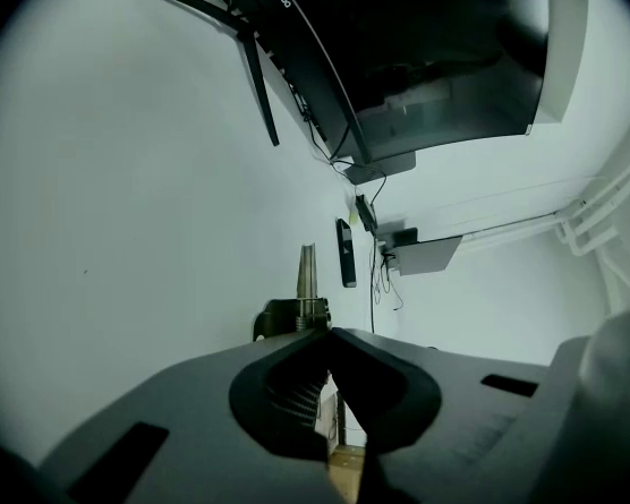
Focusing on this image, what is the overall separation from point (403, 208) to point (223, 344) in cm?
99.2

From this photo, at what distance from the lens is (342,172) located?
53.8cm

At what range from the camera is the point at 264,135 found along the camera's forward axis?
204 millimetres

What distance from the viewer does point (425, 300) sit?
144.1cm

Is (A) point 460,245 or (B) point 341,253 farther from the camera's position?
(A) point 460,245

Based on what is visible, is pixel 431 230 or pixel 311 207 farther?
pixel 431 230

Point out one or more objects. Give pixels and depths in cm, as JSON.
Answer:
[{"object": "clip", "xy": [307, 282], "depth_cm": 11.3}]

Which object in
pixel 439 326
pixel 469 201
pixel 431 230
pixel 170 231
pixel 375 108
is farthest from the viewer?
pixel 439 326

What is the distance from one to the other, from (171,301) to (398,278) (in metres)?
1.805

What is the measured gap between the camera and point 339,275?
358 mm

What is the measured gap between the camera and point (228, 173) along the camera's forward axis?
14.9 cm

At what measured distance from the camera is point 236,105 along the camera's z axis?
159 mm

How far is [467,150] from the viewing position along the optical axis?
1.515ft

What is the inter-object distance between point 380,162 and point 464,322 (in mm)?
1691

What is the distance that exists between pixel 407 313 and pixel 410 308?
56mm

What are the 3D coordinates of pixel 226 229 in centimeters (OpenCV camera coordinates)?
(-7.8, -1.9, 14.1)

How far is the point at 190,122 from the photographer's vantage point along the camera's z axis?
0.364 ft

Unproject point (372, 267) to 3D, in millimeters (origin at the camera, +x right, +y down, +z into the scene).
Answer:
(237, 67, 686)
